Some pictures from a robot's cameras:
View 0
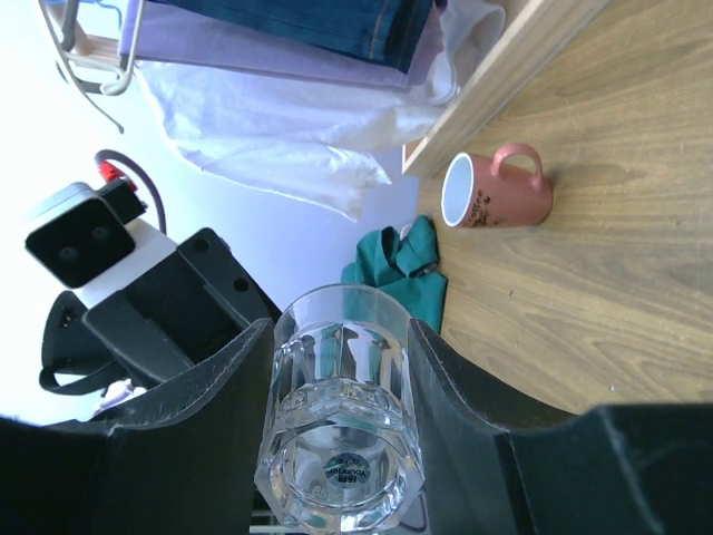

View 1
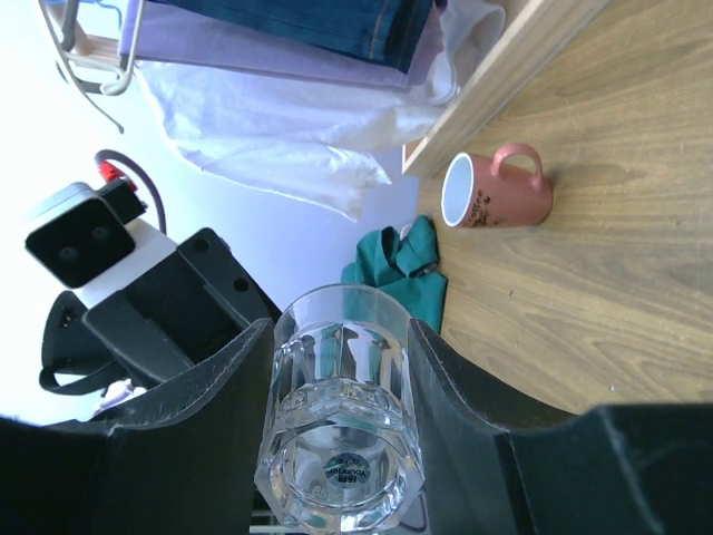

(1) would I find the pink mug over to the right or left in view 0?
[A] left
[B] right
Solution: [B] right
